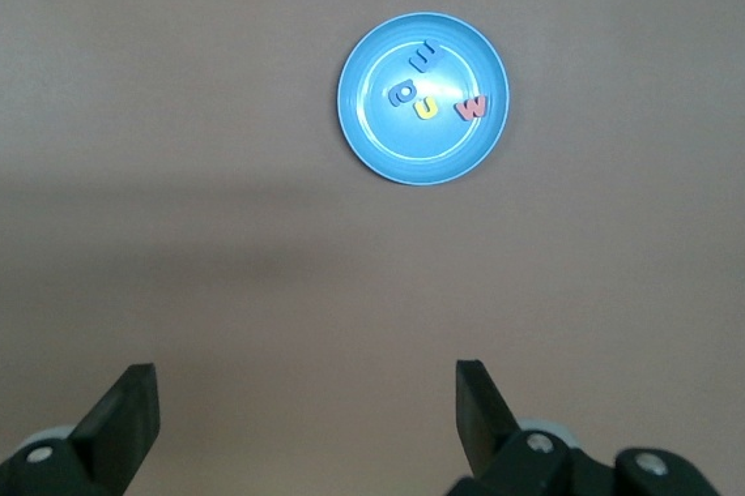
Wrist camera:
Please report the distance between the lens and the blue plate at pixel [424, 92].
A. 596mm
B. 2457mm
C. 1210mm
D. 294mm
A.
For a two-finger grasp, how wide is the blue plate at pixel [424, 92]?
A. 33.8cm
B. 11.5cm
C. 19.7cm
C.
